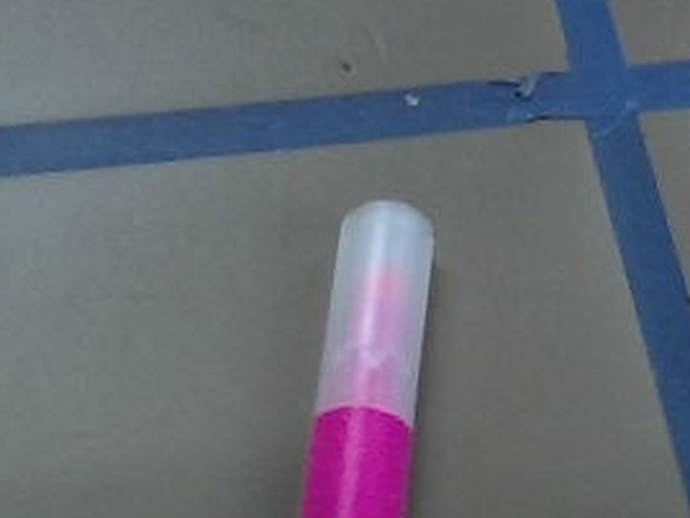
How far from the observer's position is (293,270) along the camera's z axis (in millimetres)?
202

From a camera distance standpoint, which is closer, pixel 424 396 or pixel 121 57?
pixel 424 396

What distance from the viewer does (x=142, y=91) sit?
21.6cm

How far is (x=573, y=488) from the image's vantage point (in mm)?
188

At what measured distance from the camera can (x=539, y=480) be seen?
0.188 m

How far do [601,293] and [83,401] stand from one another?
3.47 inches

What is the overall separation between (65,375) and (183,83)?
59 mm

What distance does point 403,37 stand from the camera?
225mm

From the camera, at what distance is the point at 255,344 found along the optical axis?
0.195 m

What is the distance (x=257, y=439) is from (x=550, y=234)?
2.46 inches

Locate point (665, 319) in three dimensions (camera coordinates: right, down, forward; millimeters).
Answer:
(54, 10, 202)

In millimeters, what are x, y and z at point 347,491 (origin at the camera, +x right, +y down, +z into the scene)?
(0, 34, 173)

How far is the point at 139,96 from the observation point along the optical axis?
0.215 meters

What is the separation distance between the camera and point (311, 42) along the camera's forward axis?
22.3 cm

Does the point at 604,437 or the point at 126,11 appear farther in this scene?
the point at 126,11

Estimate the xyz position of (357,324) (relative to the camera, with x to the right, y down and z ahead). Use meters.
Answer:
(0.002, 0.010, 0.185)

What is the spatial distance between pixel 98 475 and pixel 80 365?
0.062 ft

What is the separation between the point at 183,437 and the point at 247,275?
3.0cm

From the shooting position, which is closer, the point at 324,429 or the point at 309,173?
the point at 324,429

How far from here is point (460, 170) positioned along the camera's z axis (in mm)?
213

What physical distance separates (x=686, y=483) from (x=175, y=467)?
81 mm
